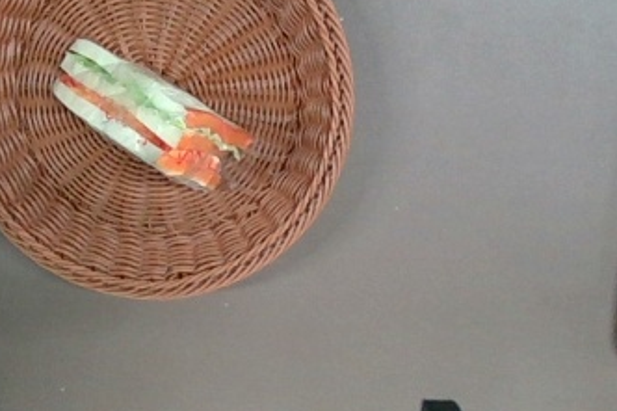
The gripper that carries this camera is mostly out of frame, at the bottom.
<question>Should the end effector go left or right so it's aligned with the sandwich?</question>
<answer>Left.</answer>
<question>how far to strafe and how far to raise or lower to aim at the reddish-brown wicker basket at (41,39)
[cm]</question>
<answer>Left: 16 cm, up: 9 cm.</answer>
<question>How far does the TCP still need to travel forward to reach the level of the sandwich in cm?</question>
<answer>~31 cm.</answer>
